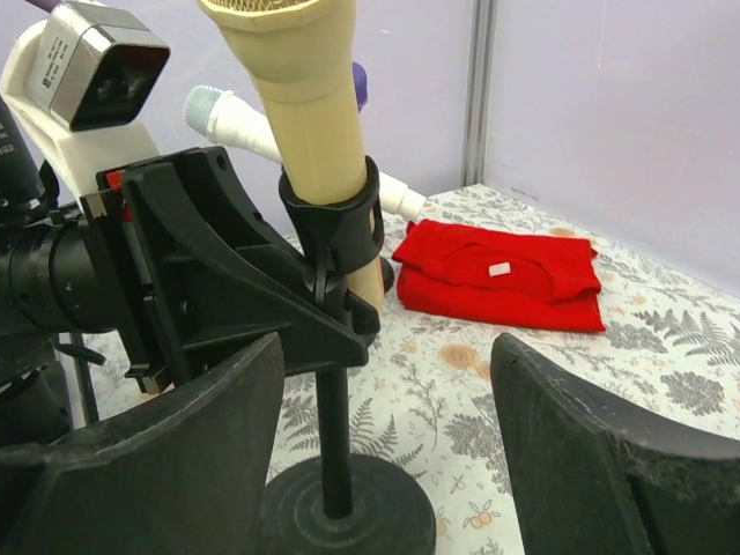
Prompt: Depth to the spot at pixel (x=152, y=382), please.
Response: 0.216m

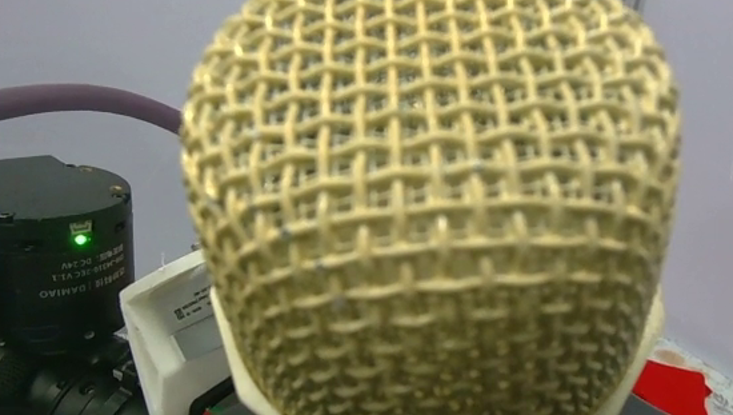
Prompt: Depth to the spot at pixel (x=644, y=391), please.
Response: 0.580m

